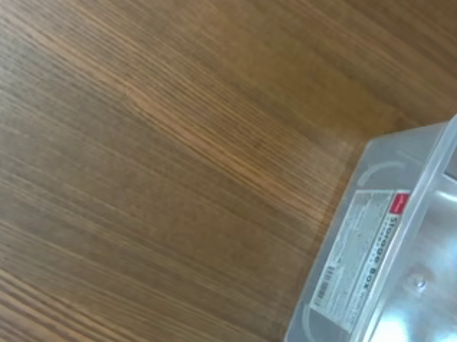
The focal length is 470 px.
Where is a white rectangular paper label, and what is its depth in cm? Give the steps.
Position in the image: (377, 206)
Opposite edges: (329, 318), (384, 190)
Size in the image = √((384 - 329)² + (318 - 190)²) = 139 px
Physical size ≈ 8.0 cm
Depth = focal length × physical size / size in the image = 470 × 8.0 / 139 = 27.1 cm
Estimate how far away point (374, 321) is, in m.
0.227
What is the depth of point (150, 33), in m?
0.286
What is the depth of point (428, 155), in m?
0.233
